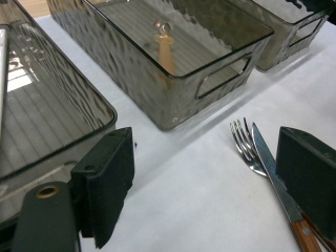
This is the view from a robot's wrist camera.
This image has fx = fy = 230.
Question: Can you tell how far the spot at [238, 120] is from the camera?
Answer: 10.2 inches.

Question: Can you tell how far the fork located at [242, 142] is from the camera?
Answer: 9.4 inches.

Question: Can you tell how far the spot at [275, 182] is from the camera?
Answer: 8.3 inches.

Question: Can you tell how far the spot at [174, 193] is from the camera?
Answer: 8.0 inches.

